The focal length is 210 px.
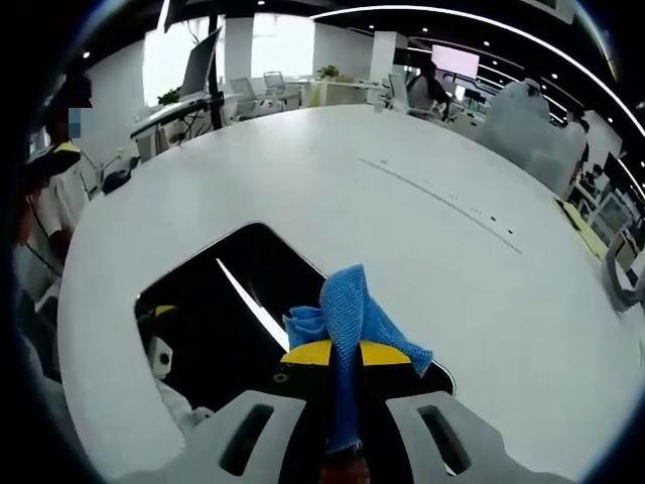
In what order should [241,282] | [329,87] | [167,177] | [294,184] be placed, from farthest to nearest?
[329,87], [167,177], [294,184], [241,282]

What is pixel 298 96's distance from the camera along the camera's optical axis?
11.322ft

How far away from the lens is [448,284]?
172mm

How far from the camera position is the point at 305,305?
0.148 m

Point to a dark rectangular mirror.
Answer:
(217, 323)

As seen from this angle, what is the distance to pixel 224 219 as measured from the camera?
0.215 m

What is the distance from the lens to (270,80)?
285.0cm

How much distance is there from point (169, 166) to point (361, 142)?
0.417m

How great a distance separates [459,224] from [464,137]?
25.91 inches

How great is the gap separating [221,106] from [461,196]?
82.1 centimetres

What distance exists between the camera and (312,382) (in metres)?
0.069

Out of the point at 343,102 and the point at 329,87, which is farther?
the point at 343,102

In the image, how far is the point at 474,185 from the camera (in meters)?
0.326

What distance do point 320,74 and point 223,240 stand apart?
432.0cm

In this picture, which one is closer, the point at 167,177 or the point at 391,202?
the point at 391,202

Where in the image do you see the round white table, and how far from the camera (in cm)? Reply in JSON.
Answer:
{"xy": [423, 232], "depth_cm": 21.8}

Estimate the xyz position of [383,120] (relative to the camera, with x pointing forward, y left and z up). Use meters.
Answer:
(0.598, -0.159, 0.417)

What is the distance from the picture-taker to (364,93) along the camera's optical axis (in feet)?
11.322

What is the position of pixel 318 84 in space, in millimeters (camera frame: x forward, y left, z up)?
(2909, 281, 2850)

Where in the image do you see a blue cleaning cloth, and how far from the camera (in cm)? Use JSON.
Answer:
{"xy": [353, 315], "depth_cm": 11.5}
